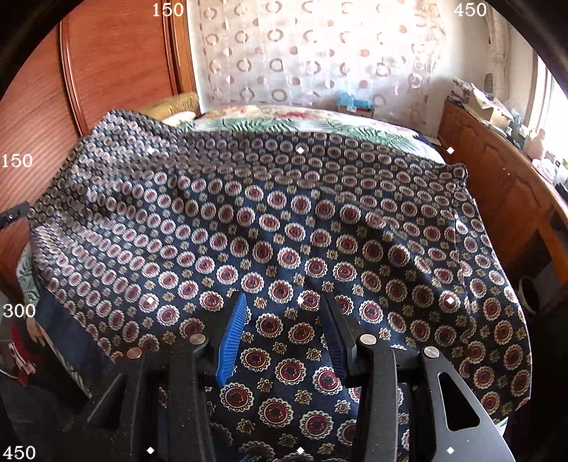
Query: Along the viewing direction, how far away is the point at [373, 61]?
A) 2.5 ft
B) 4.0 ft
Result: B) 4.0 ft
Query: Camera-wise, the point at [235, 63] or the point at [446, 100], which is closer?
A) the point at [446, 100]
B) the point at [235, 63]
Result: A) the point at [446, 100]
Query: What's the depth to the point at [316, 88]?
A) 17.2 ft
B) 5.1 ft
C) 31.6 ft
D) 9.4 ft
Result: B) 5.1 ft
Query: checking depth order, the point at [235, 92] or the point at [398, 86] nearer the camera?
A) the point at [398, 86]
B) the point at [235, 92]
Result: A) the point at [398, 86]
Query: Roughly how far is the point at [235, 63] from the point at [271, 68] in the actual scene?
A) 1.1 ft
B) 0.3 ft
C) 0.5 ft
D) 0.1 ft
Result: A) 1.1 ft
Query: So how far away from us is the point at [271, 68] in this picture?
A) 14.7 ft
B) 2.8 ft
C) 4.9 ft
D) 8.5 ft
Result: C) 4.9 ft
